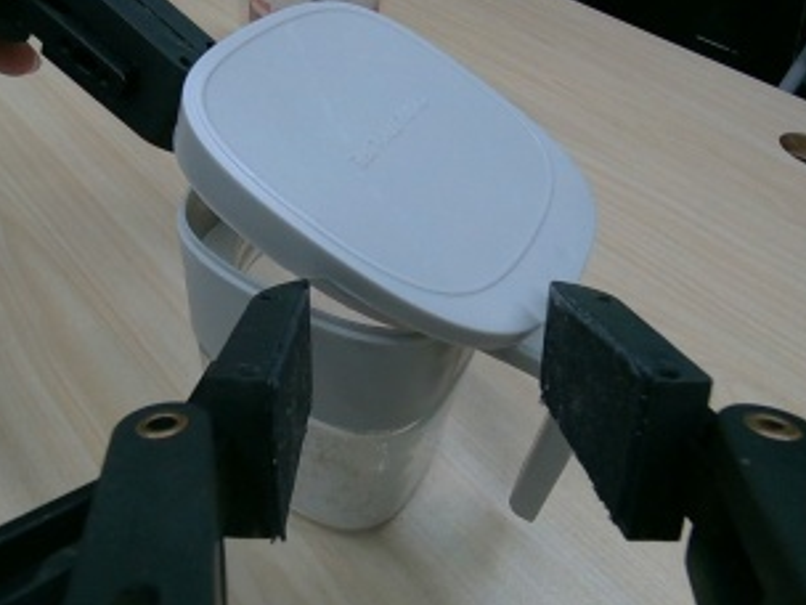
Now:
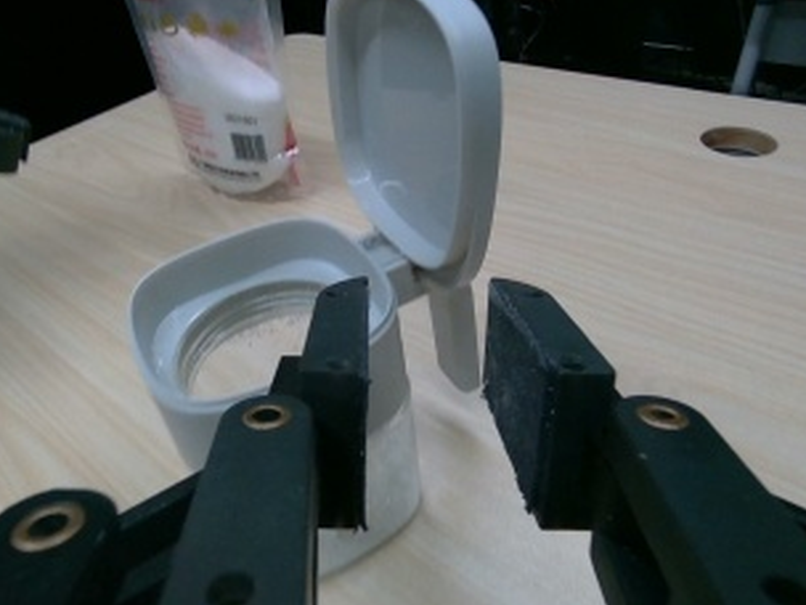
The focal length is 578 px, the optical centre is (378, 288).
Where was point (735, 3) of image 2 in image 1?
[798, 18]
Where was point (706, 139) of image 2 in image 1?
[784, 142]
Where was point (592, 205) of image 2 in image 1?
[665, 177]
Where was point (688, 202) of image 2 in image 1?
[759, 200]
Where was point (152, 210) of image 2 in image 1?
hidden
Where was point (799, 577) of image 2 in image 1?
on the gripper
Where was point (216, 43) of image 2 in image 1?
out of view
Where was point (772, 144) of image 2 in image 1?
out of view
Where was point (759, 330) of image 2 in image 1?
out of view
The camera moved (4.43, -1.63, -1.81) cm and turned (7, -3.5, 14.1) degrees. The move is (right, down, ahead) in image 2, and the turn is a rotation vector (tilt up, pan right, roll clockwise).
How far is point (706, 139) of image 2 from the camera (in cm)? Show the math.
Match in image 1: (784, 142)
Lens distortion: small
Corrected for the turn = (784, 142) rotated by (-7, 3.5, -14.1) degrees = (783, 111)
Disparity in x = 783 - 706 = 77 px
Pixels from centre = 783 - 378 = 405 px
Depth = (focal length * move right - pixels from centre * move ahead) / disparity = (578 * 4.43 - 405 * (-1.81)) / 77 = (2560.54 - (-733.05)) / 77 = 3293.59 / 77 = 42.8 cm
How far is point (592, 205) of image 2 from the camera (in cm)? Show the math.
Match in image 1: (665, 177)
Lens distortion: small
Corrected for the turn = (665, 177) rotated by (-7, 3.5, -14.1) degrees = (675, 175)
Disparity in x = 675 - 592 = 83 px
Pixels from centre = 675 - 378 = 297 px
Depth = (focal length * move right - pixels from centre * move ahead) / disparity = (578 * 4.43 - 297 * (-1.81)) / 83 = (2560.54 - (-537.57)) / 83 = 3098.11 / 83 = 37.3 cm
